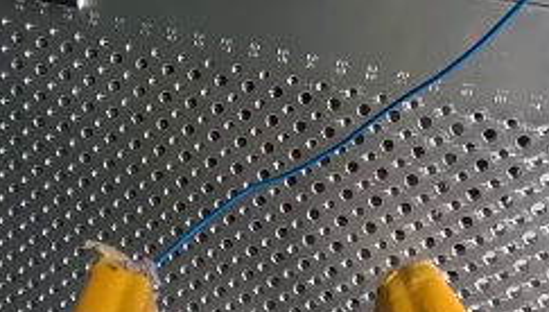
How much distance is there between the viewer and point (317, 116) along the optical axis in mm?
461

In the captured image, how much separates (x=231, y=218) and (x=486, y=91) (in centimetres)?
19.8

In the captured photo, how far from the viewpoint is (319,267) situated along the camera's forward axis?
1.591 feet

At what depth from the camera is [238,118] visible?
18.60 inches

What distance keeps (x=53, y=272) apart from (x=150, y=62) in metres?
0.199

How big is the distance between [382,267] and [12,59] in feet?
1.023

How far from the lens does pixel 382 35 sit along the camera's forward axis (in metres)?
0.432

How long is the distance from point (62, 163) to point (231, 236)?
0.472 ft

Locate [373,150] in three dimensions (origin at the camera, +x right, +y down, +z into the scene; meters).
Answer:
(0.066, -0.004, 0.453)

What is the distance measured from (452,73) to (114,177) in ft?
0.839

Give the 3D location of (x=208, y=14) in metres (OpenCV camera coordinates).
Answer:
(-0.044, -0.095, 0.459)

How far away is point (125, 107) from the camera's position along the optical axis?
49.3cm

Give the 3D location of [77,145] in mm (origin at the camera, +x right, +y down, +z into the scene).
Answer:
(-149, -8, 512)

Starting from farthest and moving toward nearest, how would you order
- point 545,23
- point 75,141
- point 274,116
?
point 75,141 → point 274,116 → point 545,23

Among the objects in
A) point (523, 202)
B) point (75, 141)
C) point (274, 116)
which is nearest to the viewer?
point (523, 202)

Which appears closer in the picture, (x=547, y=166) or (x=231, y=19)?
(x=547, y=166)

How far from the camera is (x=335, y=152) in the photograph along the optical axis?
0.460 m

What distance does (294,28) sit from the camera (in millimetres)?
446

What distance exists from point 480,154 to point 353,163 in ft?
0.268

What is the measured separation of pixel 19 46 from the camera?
0.503 metres

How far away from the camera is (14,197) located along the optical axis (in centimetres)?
54.0

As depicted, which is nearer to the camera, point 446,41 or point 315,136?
point 446,41
